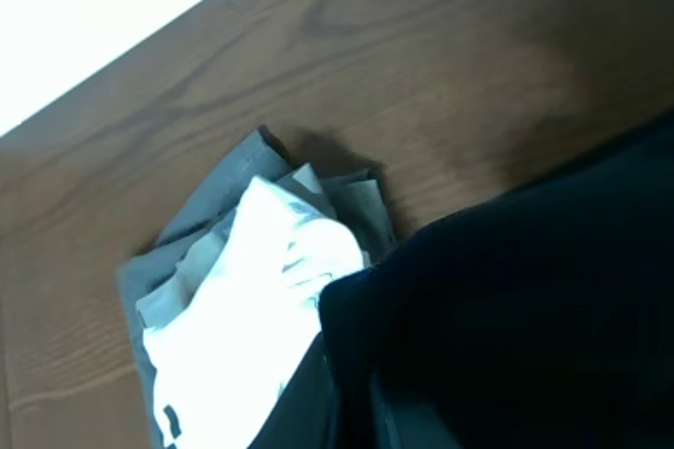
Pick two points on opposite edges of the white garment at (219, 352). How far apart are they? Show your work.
Real size ≈ 19.3 cm
Edges: (165, 439), (311, 207)
Apparent size = √((311 - 165)² + (439 - 207)²) = 274 px
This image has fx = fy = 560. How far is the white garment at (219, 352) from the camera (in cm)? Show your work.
Distance from the camera = focal length · real size / apparent size = 560 · 19.3 / 274 = 39.4 cm
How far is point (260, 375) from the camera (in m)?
0.39
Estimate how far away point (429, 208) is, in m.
0.46
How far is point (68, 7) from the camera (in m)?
0.57
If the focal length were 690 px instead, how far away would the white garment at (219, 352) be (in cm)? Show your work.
Distance from the camera = focal length · real size / apparent size = 690 · 19.3 / 274 = 48.6 cm
